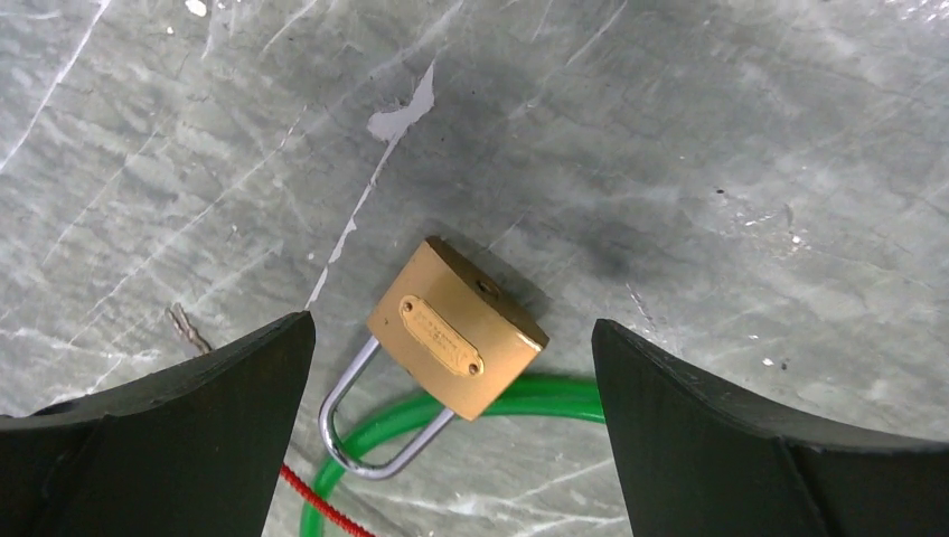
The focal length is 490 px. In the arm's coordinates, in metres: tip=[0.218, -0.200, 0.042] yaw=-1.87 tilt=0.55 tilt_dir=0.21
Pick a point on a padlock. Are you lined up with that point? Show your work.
Padlock: pixel (459, 335)
Where the gripper would land: (471, 301)
Error right in the image ≈ -0.004 m
Error up in the image ≈ -0.013 m
Image right, in the arm's axes = (cos(yaw), sin(yaw)) = (cos(-1.87), sin(-1.87)) = (-0.295, -0.956)
Image up, in the arm's axes = (-sin(yaw), cos(yaw)) = (0.956, -0.295)
Move = error right × image right + error up × image up = -0.004 × (-0.295, -0.956) + (-0.013) × (0.956, -0.295) = (-0.011, 0.008) m
Goal = tip + move = (0.218, -0.200) + (-0.011, 0.008) = (0.207, -0.192) m
Distance to move = √((-0.011)² + 0.008²) = 0.014 m
Lined up (within 0.02 m)? 0.014 < 0.02, so yes
